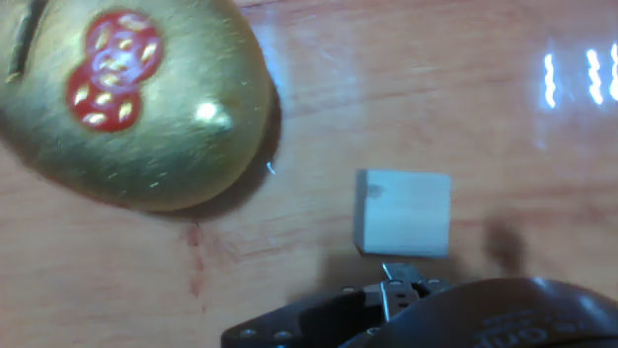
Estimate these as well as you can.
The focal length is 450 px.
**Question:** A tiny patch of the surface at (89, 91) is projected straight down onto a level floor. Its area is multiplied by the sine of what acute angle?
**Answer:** ~77 degrees

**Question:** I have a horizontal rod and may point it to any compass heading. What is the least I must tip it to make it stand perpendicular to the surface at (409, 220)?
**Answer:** ~90 degrees

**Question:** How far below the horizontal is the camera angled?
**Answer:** ~87 degrees

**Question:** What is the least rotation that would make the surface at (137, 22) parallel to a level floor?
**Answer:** ~17 degrees

